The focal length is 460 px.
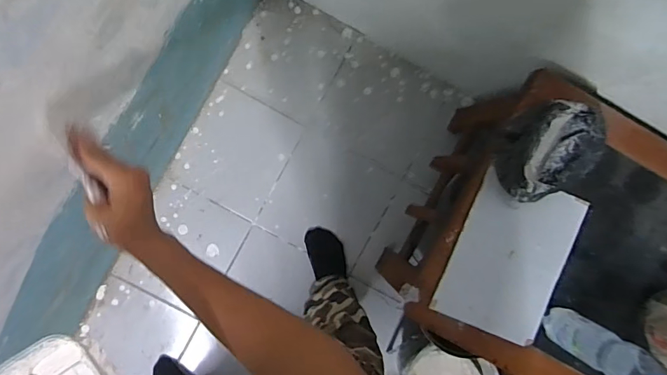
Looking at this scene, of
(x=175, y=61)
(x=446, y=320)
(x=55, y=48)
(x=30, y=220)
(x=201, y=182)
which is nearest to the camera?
(x=55, y=48)

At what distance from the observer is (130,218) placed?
460mm

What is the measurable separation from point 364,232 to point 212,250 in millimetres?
395

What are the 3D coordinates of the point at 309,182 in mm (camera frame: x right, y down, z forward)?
(-66, -15, 1181)

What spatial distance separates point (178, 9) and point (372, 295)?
868 mm

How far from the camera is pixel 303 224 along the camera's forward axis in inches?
46.53

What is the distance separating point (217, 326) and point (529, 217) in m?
0.618

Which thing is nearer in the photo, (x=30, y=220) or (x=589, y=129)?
(x=30, y=220)

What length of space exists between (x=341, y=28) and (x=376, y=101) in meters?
0.200

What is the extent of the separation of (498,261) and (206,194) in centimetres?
69.1

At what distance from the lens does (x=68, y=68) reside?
42.1cm

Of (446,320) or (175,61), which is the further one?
(446,320)

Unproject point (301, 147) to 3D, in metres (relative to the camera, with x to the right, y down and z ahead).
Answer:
(-0.085, -0.103, 1.169)

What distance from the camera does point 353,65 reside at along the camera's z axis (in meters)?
1.145

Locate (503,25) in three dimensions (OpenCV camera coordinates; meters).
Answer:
(0.287, -0.278, 0.799)

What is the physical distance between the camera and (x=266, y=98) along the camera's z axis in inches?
44.81

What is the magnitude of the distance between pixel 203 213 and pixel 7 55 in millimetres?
834

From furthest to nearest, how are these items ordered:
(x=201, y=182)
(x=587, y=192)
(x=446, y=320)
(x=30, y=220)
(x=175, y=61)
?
(x=201, y=182) → (x=587, y=192) → (x=446, y=320) → (x=175, y=61) → (x=30, y=220)

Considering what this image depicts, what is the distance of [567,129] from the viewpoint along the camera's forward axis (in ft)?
2.623

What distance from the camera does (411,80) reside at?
1.162 metres

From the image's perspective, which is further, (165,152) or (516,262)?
(165,152)

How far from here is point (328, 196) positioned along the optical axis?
1196mm

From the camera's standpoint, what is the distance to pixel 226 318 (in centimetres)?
44.8
